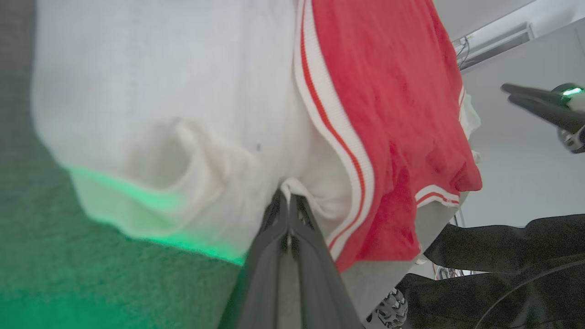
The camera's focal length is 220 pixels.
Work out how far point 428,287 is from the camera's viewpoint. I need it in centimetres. 49.1
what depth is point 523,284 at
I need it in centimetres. 39.2
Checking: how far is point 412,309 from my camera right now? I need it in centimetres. 47.8
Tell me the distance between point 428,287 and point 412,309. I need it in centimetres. 6.2
